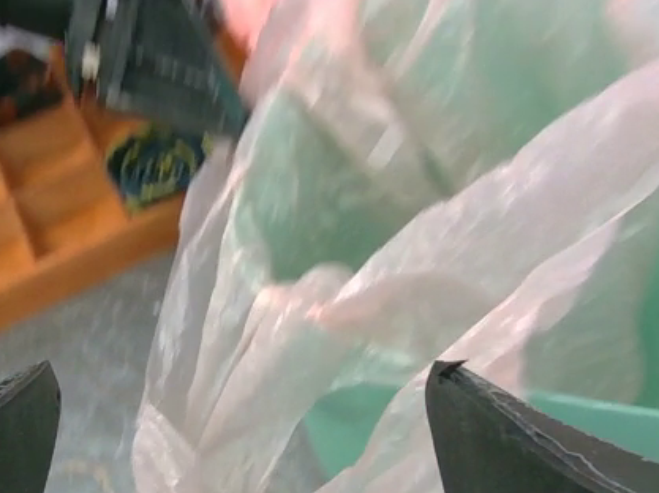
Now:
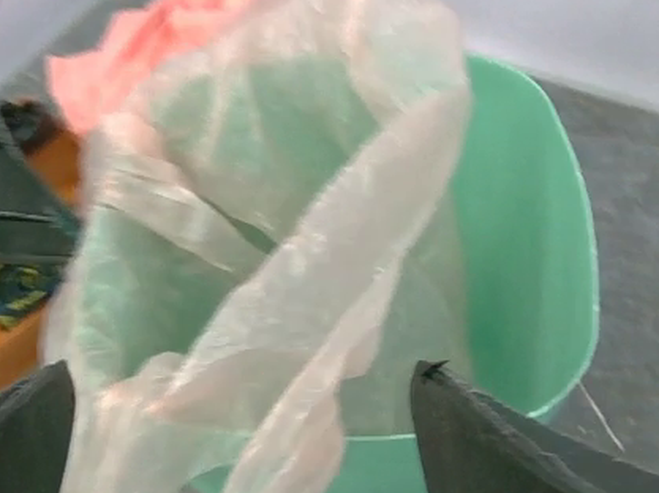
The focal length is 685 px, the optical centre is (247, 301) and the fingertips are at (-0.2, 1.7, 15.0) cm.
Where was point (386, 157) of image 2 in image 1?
[641, 96]
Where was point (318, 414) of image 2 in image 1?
[508, 355]
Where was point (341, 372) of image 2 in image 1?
[533, 321]
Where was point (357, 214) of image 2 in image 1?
[586, 155]
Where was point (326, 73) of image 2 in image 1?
out of view
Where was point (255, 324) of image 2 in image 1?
[444, 247]
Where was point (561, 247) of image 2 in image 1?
out of view
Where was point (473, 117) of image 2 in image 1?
out of view
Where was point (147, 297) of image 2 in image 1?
[302, 214]
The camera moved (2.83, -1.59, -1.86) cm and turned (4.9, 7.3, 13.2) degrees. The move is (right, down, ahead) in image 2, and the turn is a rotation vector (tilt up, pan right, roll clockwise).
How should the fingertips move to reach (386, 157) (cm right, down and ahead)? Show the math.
Match in image 1: (641, 96)
Lens distortion: small
Without the rotation = (641, 96) rotated by (-4.9, -7.3, -13.2) degrees = (480, 100)
Shift in x = 480 - 386 = 94 px
Pixels from centre = 480 - 247 = 233 px
Depth = (focal length * move right - pixels from centre * move ahead) / shift = (685 * 2.83 - 233 * (-1.86)) / 94 = (1938.55 - (-433.38)) / 94 = 2371.93 / 94 = 25.2 cm
Right of the camera = (x - centre x) * depth / focal length = (386 - 247) * 25.2 / 685 = 5.1 cm
Down from the camera = (y - centre y) * depth / focal length = (157 - 301) * 25.2 / 685 = -5.3 cm
Offset = (right, down, depth) - fingertips = (5.1, -5.3, 25.2) - (-0.2, 1.7, 15.0) = (5.3, -7.0, 10.2) cm
Between the fingers? no
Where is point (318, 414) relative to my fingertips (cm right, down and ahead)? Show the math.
Match in image 1: (508, 355)
Lens distortion: small
Without the rotation = (508, 355) rotated by (-4.9, -7.3, -13.2) degrees = (426, 361)
Shift in x = 426 - 318 = 108 px
Pixels from centre = 426 - 247 = 179 px
Depth = (focal length * move right - pixels from centre * move ahead) / shift = (685 * 2.83 - 179 * (-1.86)) / 108 = (1938.55 - (-332.94)) / 108 = 2271.49 / 108 = 21.0 cm
Right of the camera = (x - centre x) * depth / focal length = (318 - 247) * 21.0 / 685 = 2.2 cm
Down from the camera = (y - centre y) * depth / focal length = (414 - 301) * 21.0 / 685 = 3.5 cm
Offset = (right, down, depth) - fingertips = (2.2, 3.5, 21.0) - (-0.2, 1.7, 15.0) = (2.4, 1.8, 6.0) cm
Between the fingers? no
